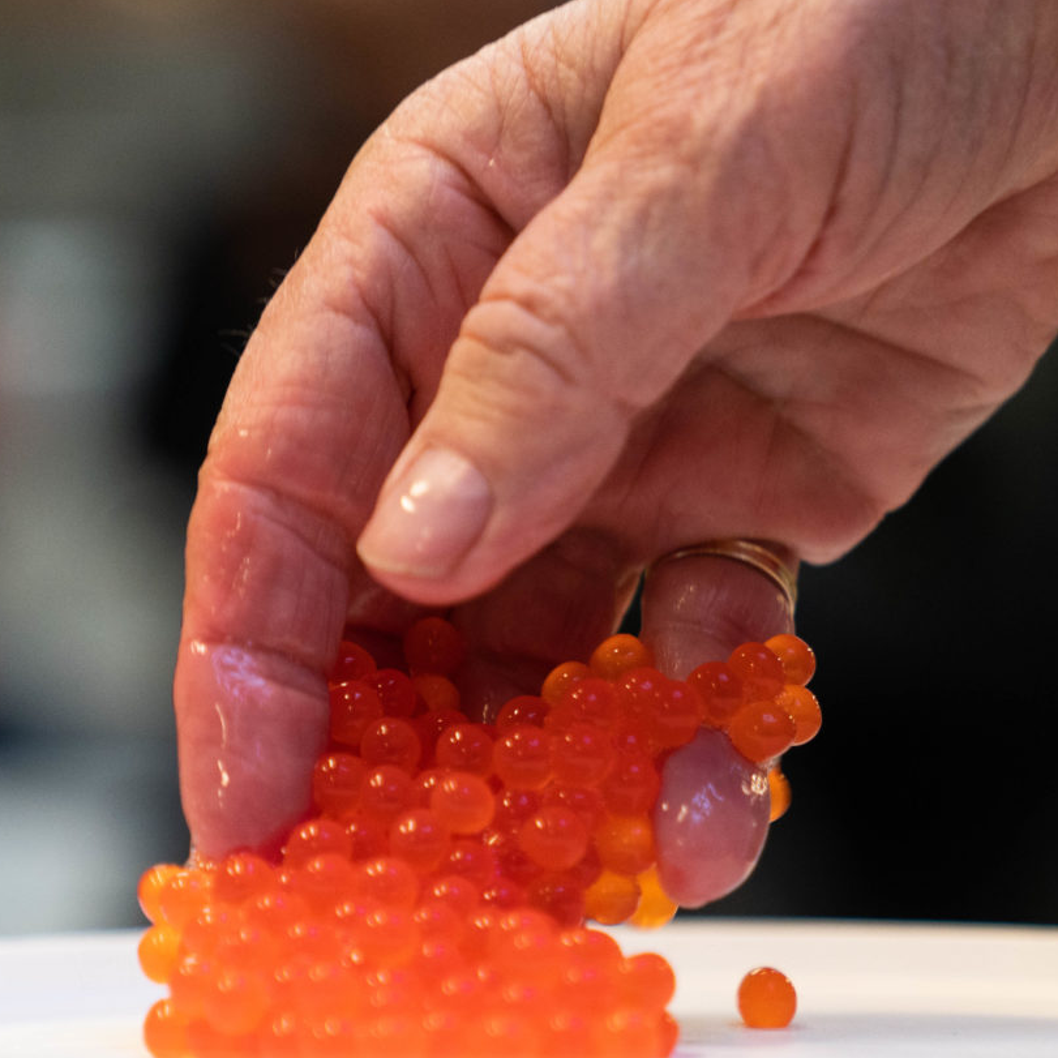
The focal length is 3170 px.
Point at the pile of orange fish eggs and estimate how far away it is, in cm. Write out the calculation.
Location: (462, 869)
Edges: (146, 1045), (808, 679)
Size in the image = sqrt((808 - 146)^2 + (1045 - 679)^2) = 756 px
Real size: about 10.2 cm
Distance from the camera = focal length * real size / size in the image = 3170 * 10.2 / 756 = 42.8 cm
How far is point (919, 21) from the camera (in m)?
0.419
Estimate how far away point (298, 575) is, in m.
0.463
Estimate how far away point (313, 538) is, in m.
0.465
